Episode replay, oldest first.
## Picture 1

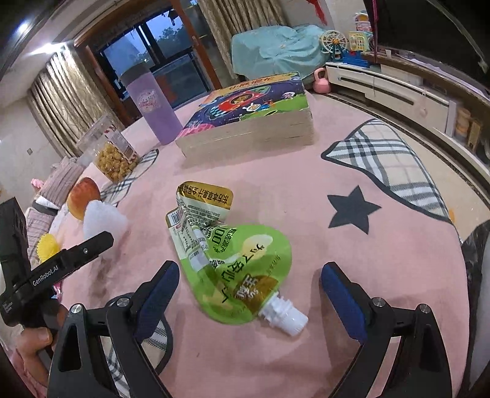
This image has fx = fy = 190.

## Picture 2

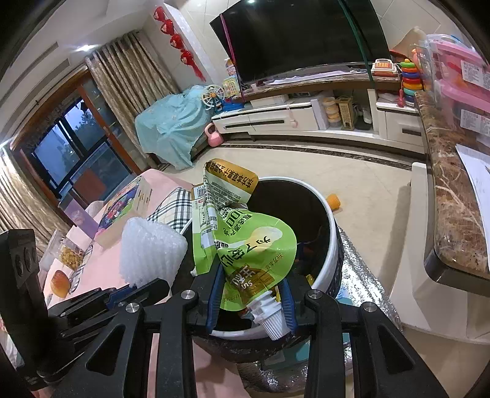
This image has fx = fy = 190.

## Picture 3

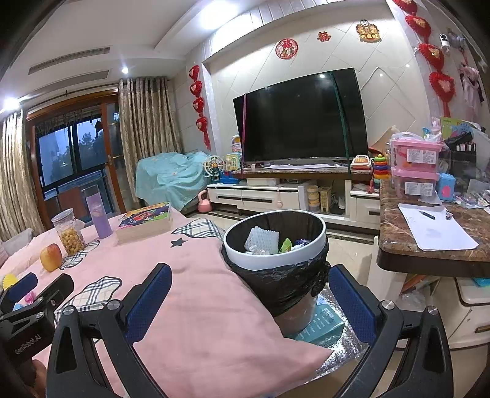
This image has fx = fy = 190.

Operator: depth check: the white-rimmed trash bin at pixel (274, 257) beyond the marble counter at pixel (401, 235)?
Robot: Nope.
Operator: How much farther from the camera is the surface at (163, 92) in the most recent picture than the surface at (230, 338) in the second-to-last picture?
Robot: 2317 millimeters.
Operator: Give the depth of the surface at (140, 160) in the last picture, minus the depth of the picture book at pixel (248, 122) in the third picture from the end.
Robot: 2150 millimeters.
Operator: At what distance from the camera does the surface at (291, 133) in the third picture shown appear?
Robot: 1452 millimeters.
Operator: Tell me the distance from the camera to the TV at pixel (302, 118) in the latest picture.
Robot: 1332 millimeters.
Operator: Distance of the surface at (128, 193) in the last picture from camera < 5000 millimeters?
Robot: Yep.
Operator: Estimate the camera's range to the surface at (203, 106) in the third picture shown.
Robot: 2128 millimeters.
